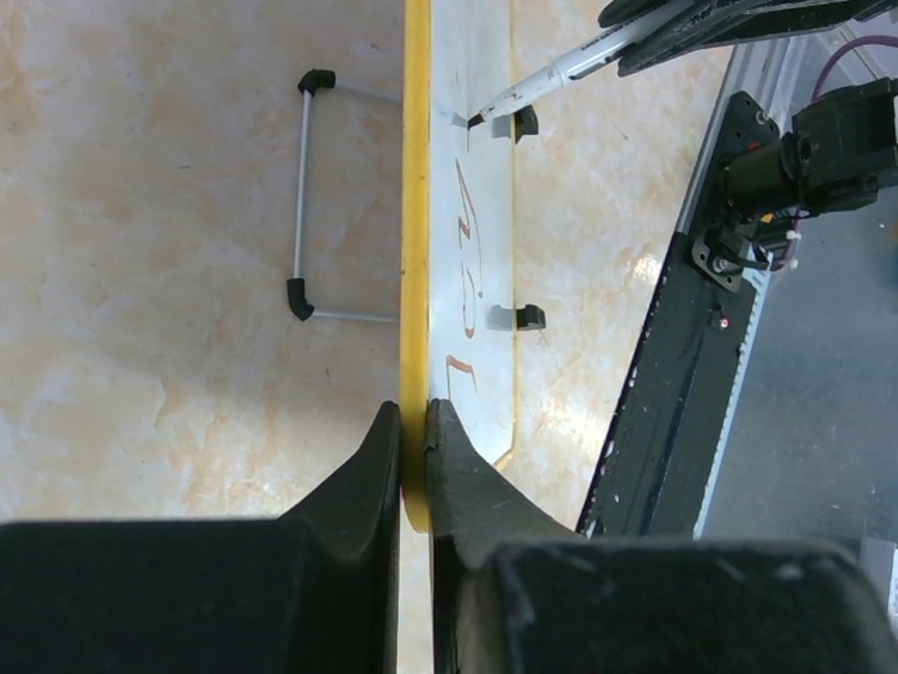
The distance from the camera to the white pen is 20.6cm.
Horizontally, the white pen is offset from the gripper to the right.
